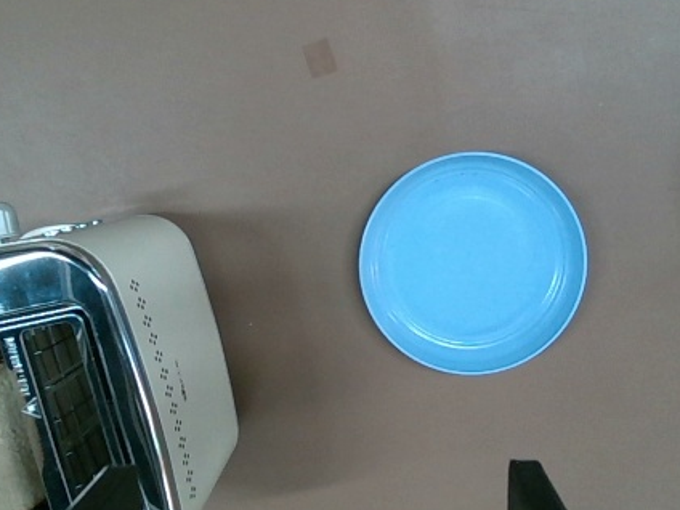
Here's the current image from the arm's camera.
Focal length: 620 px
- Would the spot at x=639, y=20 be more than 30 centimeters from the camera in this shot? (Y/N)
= Y
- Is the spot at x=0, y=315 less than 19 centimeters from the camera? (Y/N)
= N
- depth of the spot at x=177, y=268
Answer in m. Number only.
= 0.513
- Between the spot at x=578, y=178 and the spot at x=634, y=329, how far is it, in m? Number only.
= 0.150
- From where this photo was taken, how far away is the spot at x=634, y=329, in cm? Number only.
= 55.9
